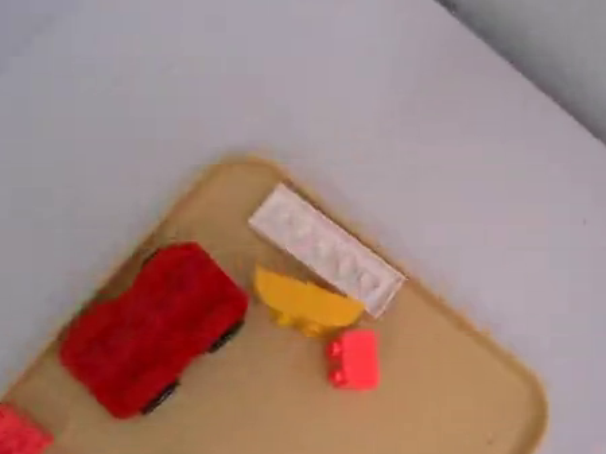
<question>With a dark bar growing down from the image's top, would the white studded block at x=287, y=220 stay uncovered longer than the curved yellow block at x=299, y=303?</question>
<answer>no</answer>
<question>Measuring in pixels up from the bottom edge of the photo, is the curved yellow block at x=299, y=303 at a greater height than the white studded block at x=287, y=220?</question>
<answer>no</answer>
